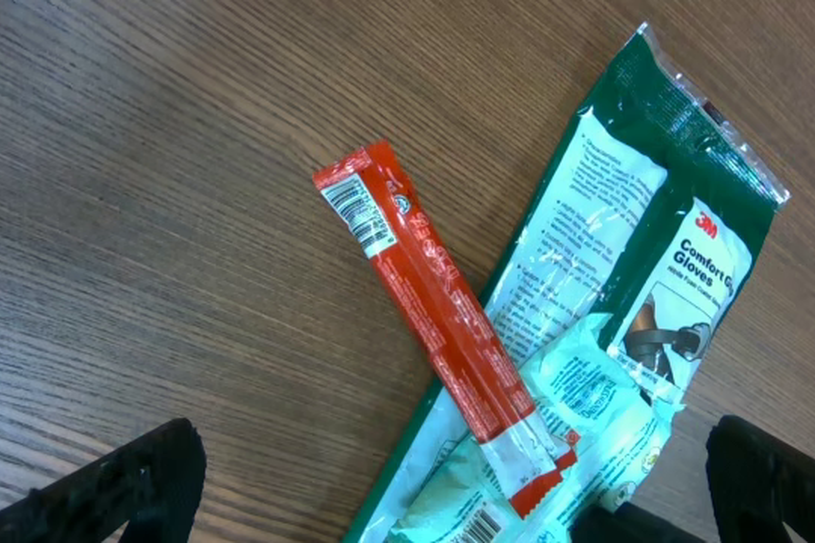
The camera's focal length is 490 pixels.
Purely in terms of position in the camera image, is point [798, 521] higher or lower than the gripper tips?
Lower.
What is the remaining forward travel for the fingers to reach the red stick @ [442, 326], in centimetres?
9.2 cm.
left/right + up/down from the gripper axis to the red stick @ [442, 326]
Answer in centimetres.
Left by 0.6 cm, down by 3.1 cm.
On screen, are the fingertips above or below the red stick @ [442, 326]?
Below.
